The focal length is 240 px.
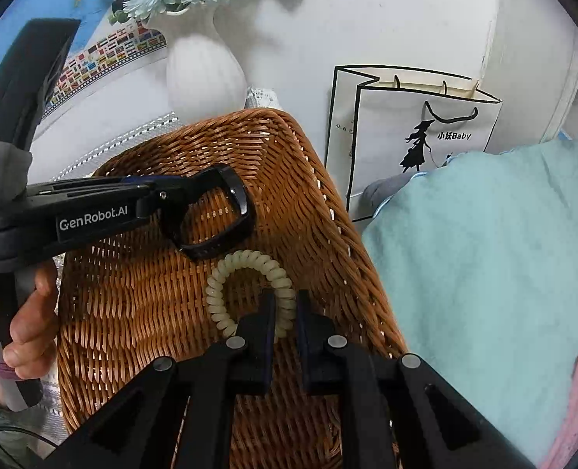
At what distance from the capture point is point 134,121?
29.8cm

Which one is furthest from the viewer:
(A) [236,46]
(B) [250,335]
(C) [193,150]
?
(A) [236,46]

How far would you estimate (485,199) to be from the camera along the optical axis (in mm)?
150

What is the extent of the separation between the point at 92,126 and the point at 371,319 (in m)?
0.459

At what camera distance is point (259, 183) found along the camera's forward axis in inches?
7.81

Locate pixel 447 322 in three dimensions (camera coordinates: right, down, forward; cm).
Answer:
(10.6, 5.9, 12.7)

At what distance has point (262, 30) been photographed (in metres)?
0.244

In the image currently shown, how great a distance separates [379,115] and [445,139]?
0.168 m

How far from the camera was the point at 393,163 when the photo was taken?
14.79 inches

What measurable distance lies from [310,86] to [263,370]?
1.301 feet

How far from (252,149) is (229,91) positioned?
0.096 meters

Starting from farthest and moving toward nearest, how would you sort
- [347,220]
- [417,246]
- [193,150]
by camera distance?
1. [193,150]
2. [417,246]
3. [347,220]

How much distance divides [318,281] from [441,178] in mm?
128

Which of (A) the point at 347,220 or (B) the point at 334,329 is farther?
(A) the point at 347,220

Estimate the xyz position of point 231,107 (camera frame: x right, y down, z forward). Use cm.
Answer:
(-6.4, -14.3, 23.8)

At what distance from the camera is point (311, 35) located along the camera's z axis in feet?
0.857

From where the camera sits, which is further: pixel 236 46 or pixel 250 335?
pixel 236 46

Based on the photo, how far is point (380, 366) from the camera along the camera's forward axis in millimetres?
69

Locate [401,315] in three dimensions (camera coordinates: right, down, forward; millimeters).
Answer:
(75, 54, 141)

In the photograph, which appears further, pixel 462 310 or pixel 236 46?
pixel 236 46

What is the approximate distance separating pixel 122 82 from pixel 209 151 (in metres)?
0.248

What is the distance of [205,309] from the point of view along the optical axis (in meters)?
0.143

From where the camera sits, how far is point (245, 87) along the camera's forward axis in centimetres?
24.1
